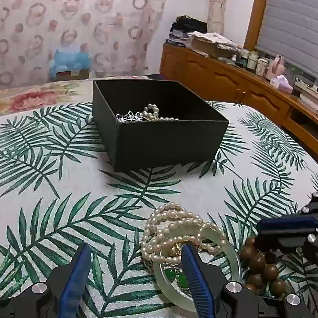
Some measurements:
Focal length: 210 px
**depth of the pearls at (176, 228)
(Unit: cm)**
15.7 cm

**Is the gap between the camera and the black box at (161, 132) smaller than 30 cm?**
yes

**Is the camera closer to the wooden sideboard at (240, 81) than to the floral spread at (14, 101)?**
no

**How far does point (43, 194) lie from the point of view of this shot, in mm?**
169 mm

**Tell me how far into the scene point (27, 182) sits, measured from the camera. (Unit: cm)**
17.5 cm

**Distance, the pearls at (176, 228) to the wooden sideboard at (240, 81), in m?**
1.552 m

